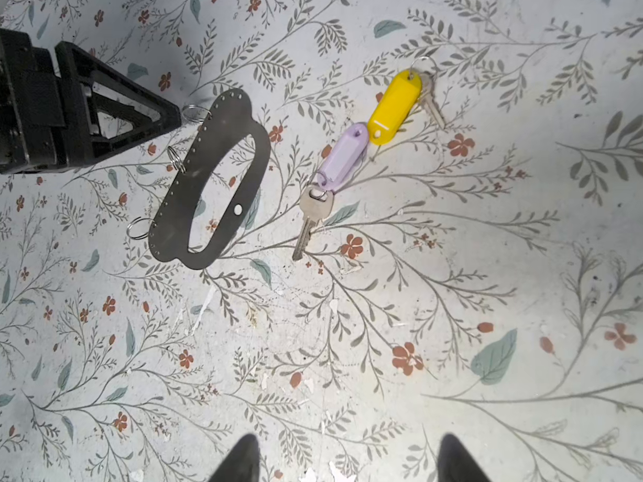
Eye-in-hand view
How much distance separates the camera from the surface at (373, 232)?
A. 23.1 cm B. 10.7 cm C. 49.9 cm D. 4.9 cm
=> A.
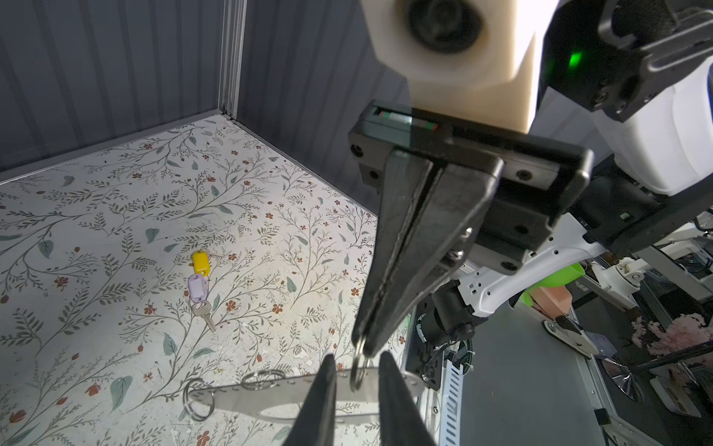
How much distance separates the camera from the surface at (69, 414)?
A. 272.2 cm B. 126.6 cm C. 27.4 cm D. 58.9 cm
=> C.
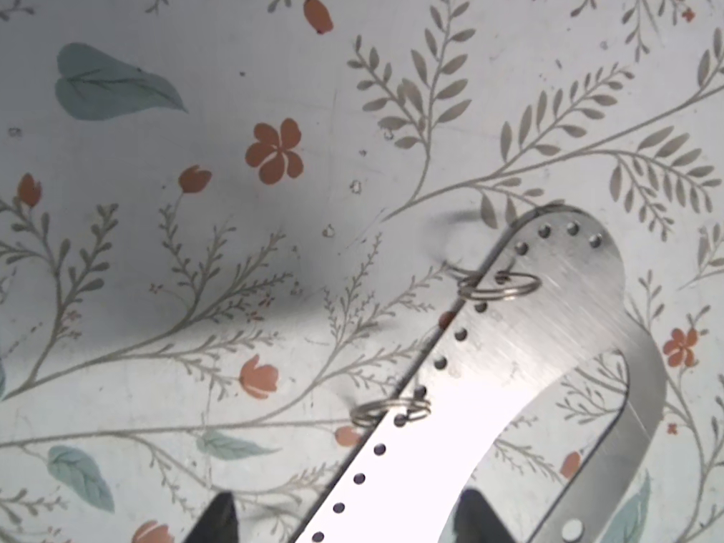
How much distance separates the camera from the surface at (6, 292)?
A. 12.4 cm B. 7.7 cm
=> A.
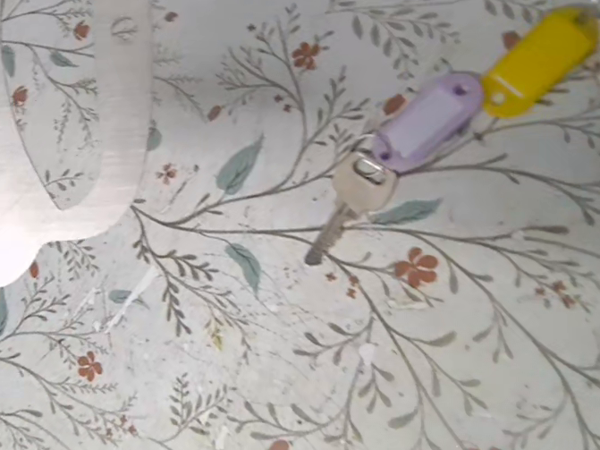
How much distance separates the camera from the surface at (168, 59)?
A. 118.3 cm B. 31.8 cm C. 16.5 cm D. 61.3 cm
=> B.
